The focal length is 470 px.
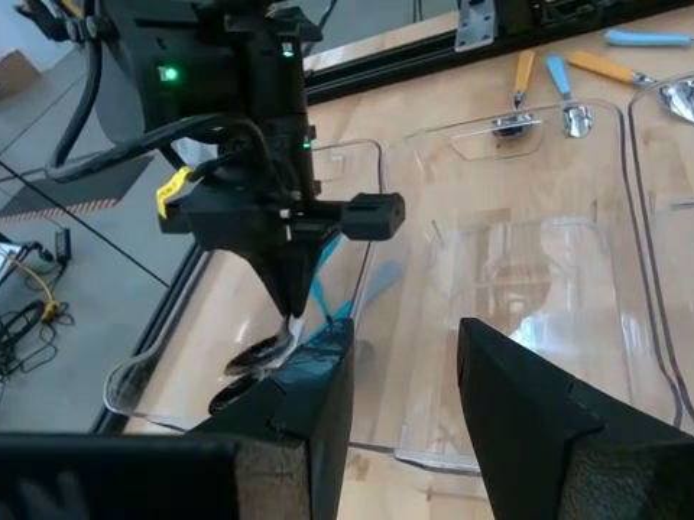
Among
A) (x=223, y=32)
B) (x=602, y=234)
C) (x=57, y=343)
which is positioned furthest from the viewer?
(x=57, y=343)

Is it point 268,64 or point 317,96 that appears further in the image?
point 317,96

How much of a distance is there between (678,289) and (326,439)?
0.341 meters

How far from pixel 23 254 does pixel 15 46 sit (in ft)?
12.990

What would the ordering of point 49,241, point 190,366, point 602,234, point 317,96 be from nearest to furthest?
point 602,234 < point 190,366 < point 317,96 < point 49,241

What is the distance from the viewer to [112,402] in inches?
18.19

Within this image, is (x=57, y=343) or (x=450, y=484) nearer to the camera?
(x=450, y=484)

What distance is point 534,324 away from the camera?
1.138 feet

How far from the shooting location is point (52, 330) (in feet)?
7.678

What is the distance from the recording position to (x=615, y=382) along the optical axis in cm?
29.7

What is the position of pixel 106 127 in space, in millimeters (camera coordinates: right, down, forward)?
(-138, -76, 271)

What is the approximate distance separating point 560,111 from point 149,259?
7.403ft

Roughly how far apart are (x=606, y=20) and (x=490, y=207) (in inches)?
12.57

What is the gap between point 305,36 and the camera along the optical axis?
0.310 meters

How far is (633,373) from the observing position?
296 millimetres

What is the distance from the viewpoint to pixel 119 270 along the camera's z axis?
2442mm

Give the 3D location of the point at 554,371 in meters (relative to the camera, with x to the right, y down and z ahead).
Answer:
(0.034, 0.019, 0.076)

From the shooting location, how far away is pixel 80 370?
2041 millimetres

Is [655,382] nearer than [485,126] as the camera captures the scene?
Yes

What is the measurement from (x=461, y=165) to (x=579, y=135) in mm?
116

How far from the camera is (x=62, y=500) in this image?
0.037 m

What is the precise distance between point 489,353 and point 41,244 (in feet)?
10.765

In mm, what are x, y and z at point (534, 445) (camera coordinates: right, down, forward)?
(28, 28, 68)
